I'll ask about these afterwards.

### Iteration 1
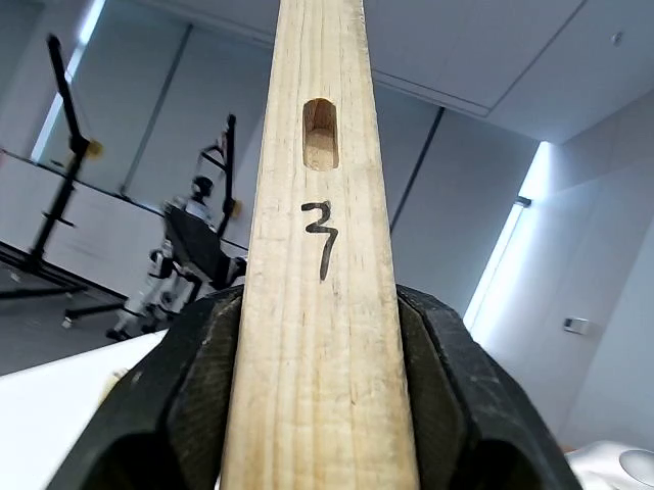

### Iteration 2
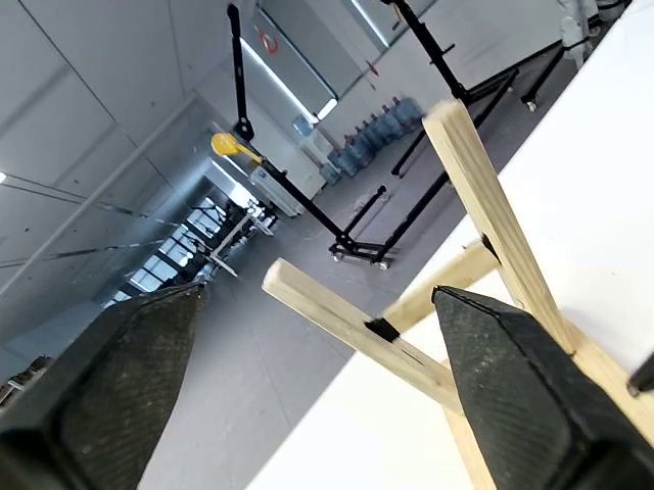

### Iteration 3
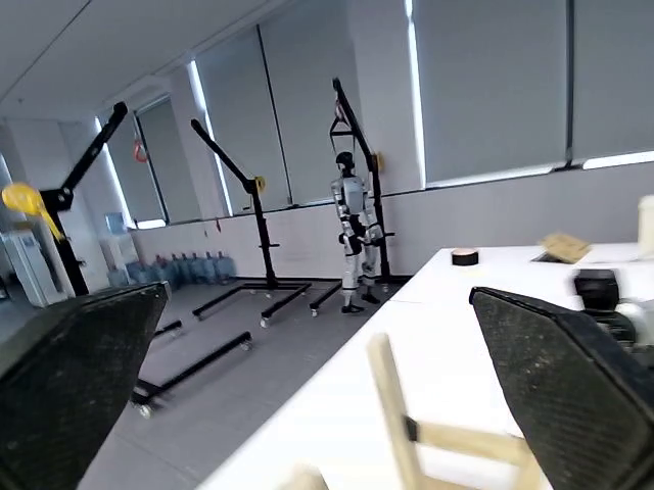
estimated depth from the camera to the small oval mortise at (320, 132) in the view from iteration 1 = 10.8 cm.
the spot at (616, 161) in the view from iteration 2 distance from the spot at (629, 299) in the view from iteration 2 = 21.2 cm.
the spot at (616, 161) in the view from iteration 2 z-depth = 37.5 cm.
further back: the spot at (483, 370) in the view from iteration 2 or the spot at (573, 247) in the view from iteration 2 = The spot at (573, 247) in the view from iteration 2.
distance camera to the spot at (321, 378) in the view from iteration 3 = 61.6 cm.
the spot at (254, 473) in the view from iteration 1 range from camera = 6.1 cm.
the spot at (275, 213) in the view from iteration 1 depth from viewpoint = 8.6 cm.
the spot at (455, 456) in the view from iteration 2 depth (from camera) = 28.7 cm.
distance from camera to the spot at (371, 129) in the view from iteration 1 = 10.1 cm.
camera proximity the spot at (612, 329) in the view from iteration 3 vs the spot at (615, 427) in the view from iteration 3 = The spot at (615, 427) in the view from iteration 3.
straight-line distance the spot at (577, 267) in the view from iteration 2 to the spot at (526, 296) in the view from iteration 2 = 17.2 cm.
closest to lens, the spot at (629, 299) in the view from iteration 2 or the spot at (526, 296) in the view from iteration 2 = The spot at (526, 296) in the view from iteration 2.
